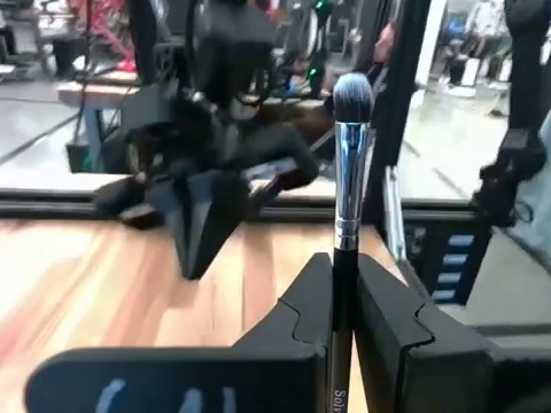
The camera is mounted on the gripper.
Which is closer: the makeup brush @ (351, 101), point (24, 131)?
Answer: The makeup brush @ (351, 101) is closer.
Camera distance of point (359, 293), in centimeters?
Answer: Close to 8.4 cm.
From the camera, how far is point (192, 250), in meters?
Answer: I'd say 0.286 m.
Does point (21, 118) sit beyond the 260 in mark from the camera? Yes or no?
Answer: No
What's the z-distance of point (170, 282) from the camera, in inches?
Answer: Estimated at 19.7 in.
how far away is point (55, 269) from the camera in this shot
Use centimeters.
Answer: Somewhere near 51.4 cm.
